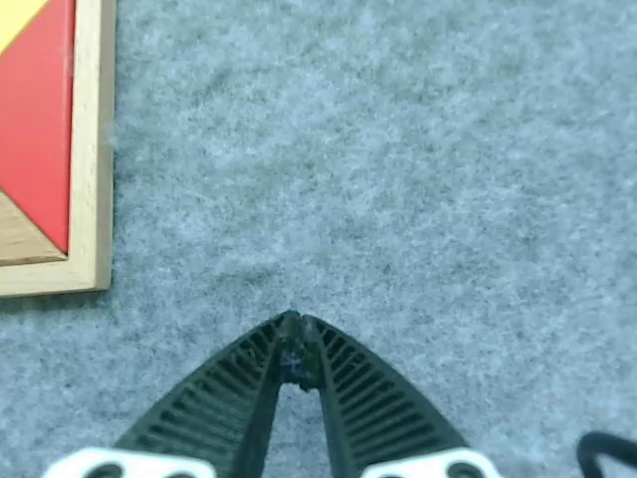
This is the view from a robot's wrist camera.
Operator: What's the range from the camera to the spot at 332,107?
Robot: 14.3 centimetres or so.
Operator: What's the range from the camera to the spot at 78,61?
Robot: 15.0 centimetres or so.
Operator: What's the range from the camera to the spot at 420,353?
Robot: 12.9 centimetres or so.
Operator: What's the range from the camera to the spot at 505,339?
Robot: 12.7 centimetres or so.
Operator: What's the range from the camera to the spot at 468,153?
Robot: 13.6 centimetres or so.
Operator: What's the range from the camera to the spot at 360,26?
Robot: 14.6 centimetres or so.
